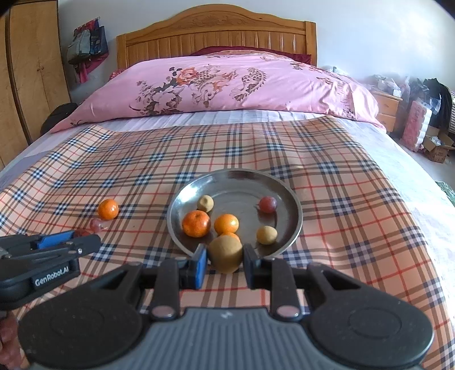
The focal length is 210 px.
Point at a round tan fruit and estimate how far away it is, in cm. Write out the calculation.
Position in the image: (225, 249)
Opposite edges: (225, 235), (225, 273)
Apparent size = 273 − 235 = 38 px
Real size ≈ 2.4 cm
Depth = focal length × real size ÷ apparent size = 210 × 2.4 ÷ 38 = 13.3 cm
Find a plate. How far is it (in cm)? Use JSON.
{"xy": [236, 191], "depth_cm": 39.7}
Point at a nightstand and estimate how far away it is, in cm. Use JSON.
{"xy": [387, 103], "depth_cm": 145.6}
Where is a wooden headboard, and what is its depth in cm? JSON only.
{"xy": [202, 26], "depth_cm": 146.7}
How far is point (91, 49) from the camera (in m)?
1.48
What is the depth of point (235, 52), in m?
1.36
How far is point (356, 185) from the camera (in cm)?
35.4
